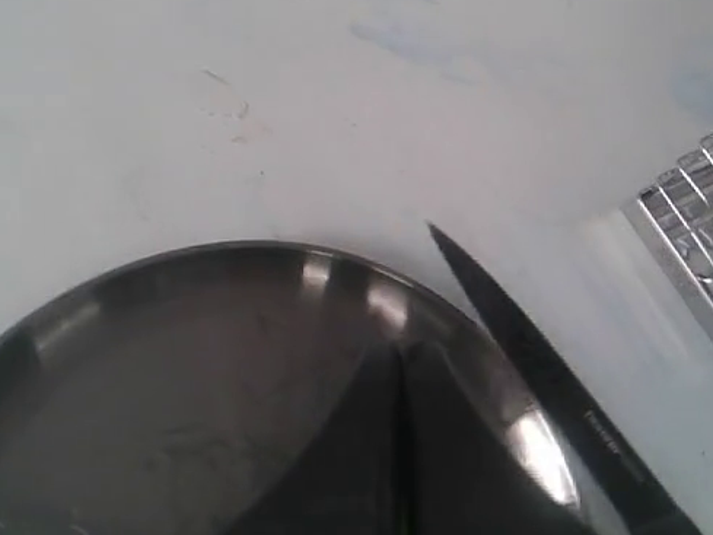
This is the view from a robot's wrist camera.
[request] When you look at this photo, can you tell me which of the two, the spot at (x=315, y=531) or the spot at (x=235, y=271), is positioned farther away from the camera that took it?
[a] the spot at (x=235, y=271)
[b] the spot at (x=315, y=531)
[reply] a
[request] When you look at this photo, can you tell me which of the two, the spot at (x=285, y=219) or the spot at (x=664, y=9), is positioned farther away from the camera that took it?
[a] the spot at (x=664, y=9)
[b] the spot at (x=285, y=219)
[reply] a
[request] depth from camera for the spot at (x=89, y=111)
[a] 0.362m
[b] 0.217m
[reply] a
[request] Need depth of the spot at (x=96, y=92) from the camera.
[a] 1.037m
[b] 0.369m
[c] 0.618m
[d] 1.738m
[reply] b
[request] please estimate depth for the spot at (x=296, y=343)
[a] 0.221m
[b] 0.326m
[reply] b
